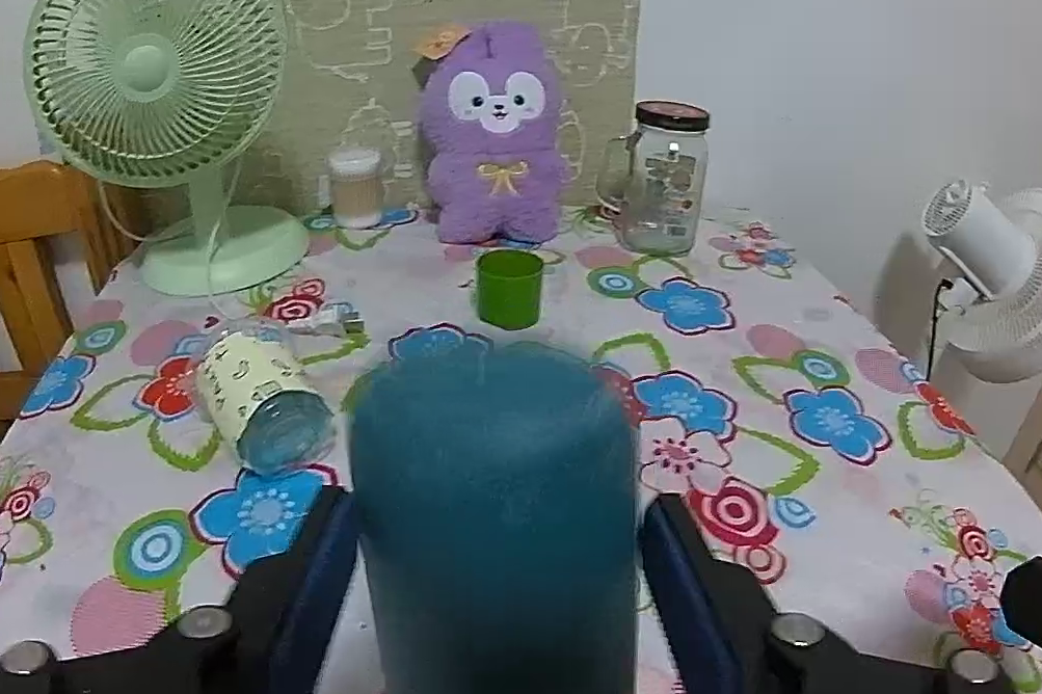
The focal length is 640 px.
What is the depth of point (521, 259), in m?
0.503
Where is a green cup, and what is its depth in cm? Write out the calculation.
Pixel: (508, 277)
Endpoints: (476, 287), (539, 291)
Size in pixels = √((539 − 476)² + (291 − 287)²) = 63 px
Actual size ≈ 4.7 cm
Distance from the camera = focal length × actual size / size in pixels = 640 × 4.7 / 63 = 47.7 cm
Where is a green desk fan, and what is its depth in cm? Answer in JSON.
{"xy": [156, 43], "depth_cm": 37.7}
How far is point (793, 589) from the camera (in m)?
0.283
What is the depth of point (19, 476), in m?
0.327
